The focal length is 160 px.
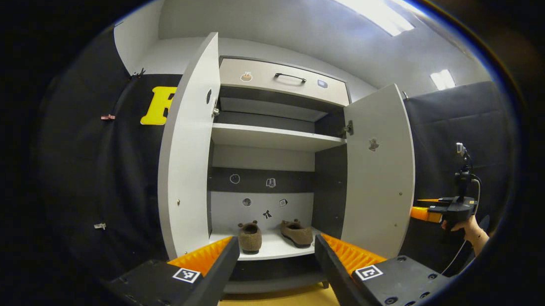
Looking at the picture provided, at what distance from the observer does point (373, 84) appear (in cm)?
189.0

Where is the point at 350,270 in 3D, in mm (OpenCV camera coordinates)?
(51, 85, 65)

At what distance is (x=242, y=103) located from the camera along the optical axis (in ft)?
2.02

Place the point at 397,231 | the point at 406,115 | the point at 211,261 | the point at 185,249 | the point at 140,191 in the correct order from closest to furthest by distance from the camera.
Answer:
the point at 211,261 → the point at 185,249 → the point at 397,231 → the point at 406,115 → the point at 140,191

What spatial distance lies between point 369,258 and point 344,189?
0.49 meters

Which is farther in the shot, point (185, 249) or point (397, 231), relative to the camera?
point (397, 231)

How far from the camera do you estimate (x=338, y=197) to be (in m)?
0.55

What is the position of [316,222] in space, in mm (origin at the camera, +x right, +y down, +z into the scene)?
(211, 381, 676)

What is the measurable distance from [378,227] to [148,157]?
1.08m

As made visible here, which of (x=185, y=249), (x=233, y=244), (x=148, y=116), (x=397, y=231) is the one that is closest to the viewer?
(x=233, y=244)

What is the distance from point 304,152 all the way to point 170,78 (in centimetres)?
106.1

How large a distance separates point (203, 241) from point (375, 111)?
2.036 feet

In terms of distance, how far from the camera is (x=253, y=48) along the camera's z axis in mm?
1329

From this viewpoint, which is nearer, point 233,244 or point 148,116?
point 233,244

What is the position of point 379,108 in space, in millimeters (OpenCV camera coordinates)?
(313, -154, 374)

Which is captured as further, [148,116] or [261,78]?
[148,116]

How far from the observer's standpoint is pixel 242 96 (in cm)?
54.8

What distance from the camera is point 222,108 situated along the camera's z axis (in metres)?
0.68

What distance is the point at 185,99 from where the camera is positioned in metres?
0.18

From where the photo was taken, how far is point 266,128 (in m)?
0.47

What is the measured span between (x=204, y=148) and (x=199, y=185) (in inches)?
4.21

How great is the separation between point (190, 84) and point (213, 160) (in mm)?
523

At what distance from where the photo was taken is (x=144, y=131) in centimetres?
70.6
